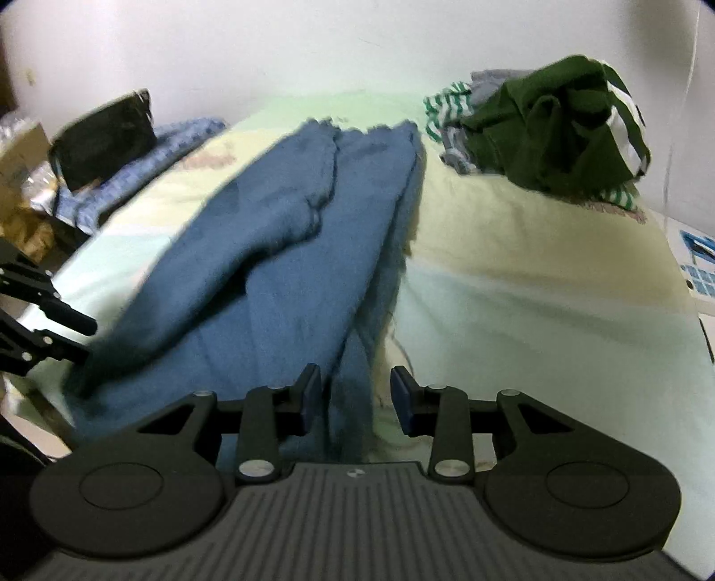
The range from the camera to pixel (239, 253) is 257 millimetres.
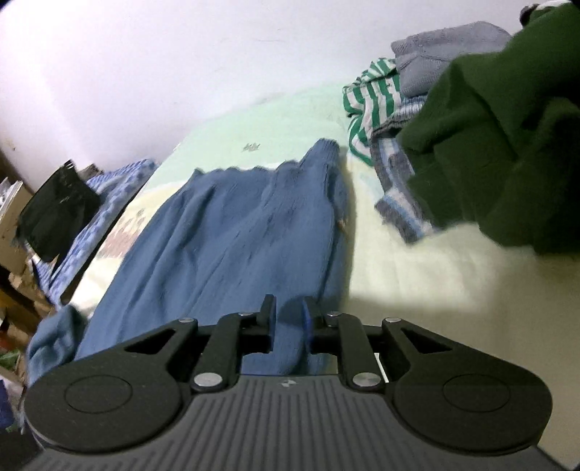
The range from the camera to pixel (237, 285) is 214 millimetres.
